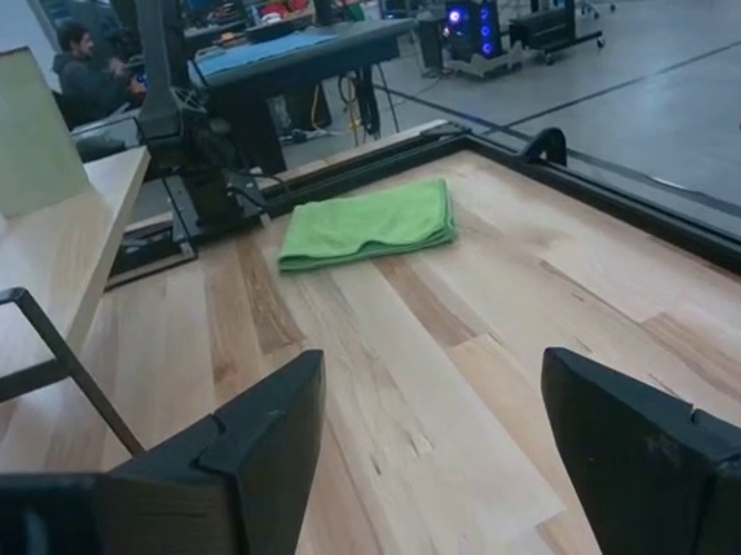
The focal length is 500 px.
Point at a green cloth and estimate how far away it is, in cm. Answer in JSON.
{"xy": [395, 221], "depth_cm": 56.1}
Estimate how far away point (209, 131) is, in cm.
60.7
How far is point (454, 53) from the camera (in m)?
4.659
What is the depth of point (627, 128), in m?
2.872
